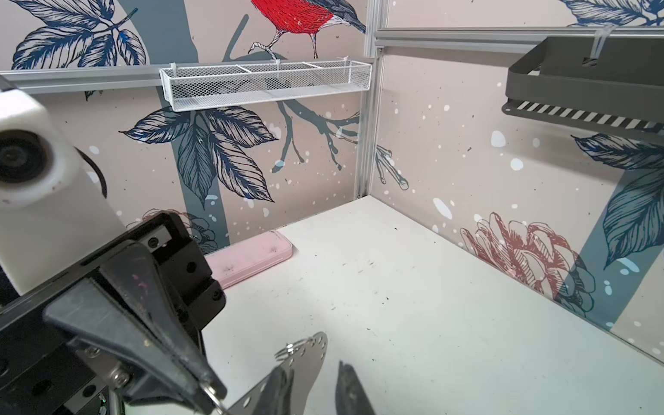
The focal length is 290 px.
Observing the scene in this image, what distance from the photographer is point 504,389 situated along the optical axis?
0.437m

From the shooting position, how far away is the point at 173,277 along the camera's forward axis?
16.8cm

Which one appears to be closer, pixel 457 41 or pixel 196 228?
pixel 457 41

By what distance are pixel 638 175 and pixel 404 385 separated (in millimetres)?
479

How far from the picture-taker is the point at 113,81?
1.558 ft

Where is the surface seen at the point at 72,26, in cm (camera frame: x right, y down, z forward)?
(-41.8, -27.3, 44.3)

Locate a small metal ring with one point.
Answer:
(219, 399)

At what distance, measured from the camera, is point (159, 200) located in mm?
615

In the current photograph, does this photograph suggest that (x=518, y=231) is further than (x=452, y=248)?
No

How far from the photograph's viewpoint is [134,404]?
0.440 feet

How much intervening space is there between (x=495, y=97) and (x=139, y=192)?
0.761 m

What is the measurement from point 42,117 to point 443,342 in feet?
1.801

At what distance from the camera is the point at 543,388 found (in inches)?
17.41

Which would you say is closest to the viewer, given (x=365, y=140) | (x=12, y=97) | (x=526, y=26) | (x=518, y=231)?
(x=12, y=97)

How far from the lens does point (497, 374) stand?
1.497 ft

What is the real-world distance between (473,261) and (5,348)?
2.387 feet

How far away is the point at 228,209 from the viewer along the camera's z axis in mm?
724

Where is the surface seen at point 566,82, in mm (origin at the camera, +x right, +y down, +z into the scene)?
(296, -148, 393)
